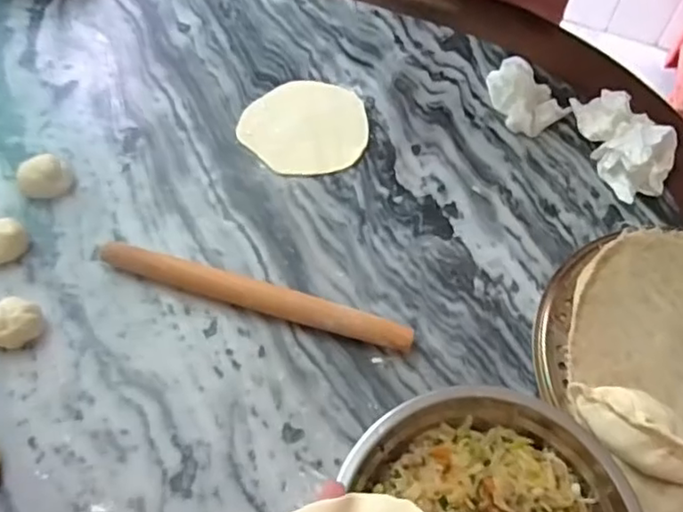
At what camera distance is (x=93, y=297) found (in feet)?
1.862

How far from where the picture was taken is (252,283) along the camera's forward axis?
1.789 feet

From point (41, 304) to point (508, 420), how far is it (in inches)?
16.21

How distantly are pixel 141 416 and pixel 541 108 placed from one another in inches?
19.37

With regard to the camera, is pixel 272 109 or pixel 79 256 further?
pixel 272 109

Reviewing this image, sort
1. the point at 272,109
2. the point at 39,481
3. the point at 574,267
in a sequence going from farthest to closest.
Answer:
the point at 272,109 > the point at 574,267 > the point at 39,481

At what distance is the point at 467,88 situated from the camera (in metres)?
0.686

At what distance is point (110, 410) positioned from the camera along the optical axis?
1.698 feet

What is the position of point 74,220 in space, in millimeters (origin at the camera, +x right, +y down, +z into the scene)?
(-252, -34, 604)

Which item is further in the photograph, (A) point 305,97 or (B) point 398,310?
(A) point 305,97

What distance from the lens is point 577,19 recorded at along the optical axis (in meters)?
1.933

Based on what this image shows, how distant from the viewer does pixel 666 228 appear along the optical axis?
596 millimetres

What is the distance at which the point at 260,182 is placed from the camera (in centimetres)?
62.1

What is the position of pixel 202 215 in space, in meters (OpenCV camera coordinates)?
(-0.133, -0.039, 0.605)

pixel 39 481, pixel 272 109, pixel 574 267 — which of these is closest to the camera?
pixel 39 481

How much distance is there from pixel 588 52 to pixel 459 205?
1.001ft

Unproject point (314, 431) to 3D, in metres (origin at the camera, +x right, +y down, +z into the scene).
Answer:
(-0.021, 0.140, 0.502)

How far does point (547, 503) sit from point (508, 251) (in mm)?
242

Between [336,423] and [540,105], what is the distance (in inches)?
15.54

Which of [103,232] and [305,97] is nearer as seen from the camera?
[103,232]

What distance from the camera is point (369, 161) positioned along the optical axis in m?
0.636

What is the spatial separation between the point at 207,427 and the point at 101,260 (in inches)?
7.25

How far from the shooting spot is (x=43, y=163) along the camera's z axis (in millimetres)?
604
